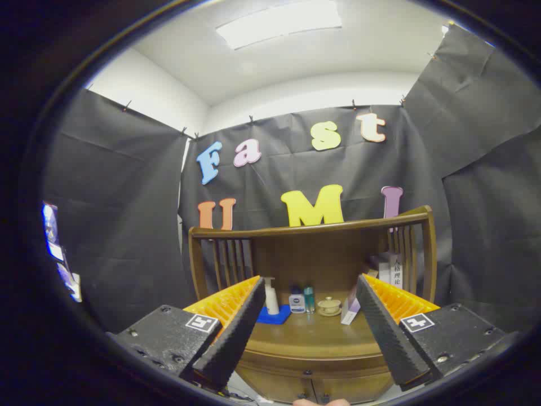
(1) Range to pixel (282, 324)?
Solution: 49.0 centimetres
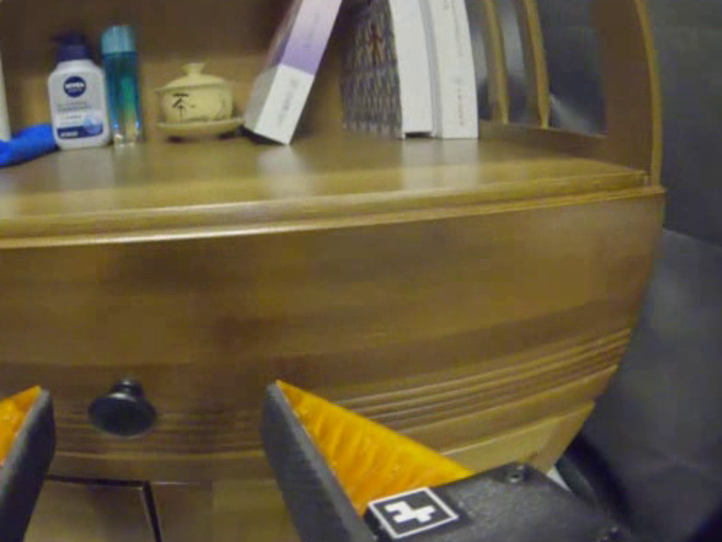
(2) Range to the dark round knob seen at (122, 407)?
Solution: 14.2 centimetres
